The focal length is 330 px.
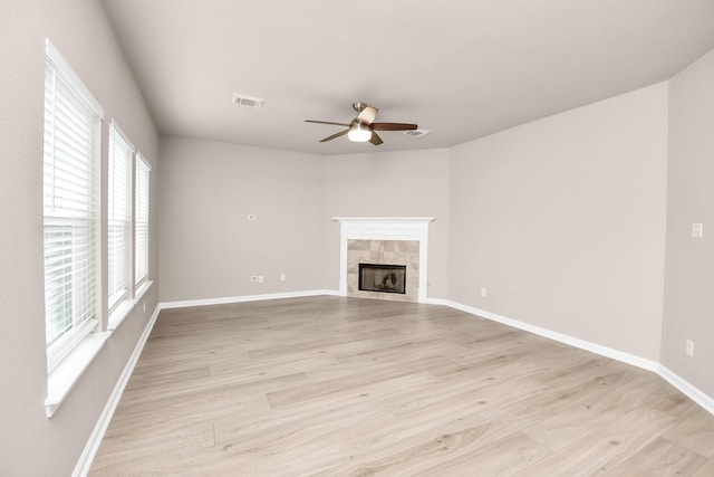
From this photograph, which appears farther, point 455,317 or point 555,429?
point 455,317

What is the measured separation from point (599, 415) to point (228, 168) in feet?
18.1

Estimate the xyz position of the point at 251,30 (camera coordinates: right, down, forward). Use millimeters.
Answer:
(-741, -1458, 2301)

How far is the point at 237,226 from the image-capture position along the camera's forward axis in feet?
18.2

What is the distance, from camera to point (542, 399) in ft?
8.34

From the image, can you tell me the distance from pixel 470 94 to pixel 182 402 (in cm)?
376

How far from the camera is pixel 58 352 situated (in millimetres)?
1559

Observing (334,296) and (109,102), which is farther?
(334,296)

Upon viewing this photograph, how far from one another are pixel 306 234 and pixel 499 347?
3.78 metres

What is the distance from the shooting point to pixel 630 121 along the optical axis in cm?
324

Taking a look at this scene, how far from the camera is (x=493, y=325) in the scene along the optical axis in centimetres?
450

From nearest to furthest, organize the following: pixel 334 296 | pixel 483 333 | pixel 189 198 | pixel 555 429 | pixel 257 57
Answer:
pixel 555 429
pixel 257 57
pixel 483 333
pixel 189 198
pixel 334 296

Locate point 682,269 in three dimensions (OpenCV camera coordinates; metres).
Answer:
(2.76, 0.27, 2.78)

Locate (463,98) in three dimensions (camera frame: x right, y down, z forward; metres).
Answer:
(1.13, -1.48, 3.48)

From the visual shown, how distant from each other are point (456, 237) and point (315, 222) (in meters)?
2.58

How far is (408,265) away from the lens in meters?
5.88

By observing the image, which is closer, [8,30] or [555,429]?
[8,30]

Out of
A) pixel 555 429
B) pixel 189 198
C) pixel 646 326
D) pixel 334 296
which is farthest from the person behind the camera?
pixel 334 296

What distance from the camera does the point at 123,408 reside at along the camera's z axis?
2.31 metres

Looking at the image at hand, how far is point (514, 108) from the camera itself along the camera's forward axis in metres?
3.76

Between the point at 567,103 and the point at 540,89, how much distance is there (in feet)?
1.91

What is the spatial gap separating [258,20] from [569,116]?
11.4 ft

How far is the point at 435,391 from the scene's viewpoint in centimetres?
265
